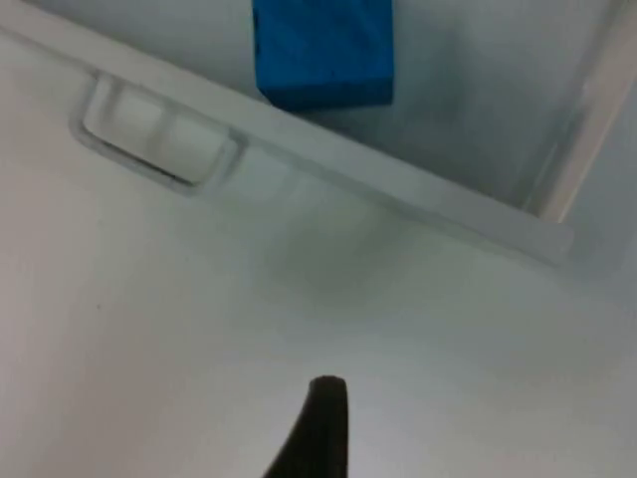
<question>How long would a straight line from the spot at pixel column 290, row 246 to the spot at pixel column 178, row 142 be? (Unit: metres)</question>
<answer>0.069 metres</answer>
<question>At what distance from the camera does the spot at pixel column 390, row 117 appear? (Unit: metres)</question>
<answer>0.268 metres</answer>
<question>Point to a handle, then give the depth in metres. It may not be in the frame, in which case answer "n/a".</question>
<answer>column 154, row 139, 0.274 metres</answer>
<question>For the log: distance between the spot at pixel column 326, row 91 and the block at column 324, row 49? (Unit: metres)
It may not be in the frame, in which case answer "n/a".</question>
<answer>0.018 metres</answer>
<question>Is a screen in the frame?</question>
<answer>no</answer>
